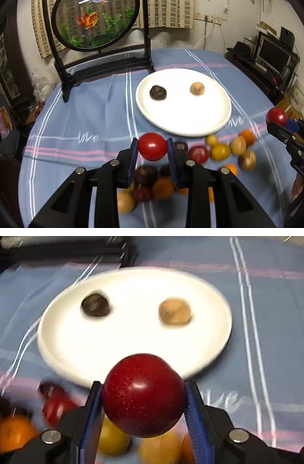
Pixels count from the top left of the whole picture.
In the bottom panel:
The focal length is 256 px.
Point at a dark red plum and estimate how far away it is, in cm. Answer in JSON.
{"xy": [144, 394], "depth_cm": 10.0}
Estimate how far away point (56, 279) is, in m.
0.491
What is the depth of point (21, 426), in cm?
20.2
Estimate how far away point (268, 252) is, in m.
0.500
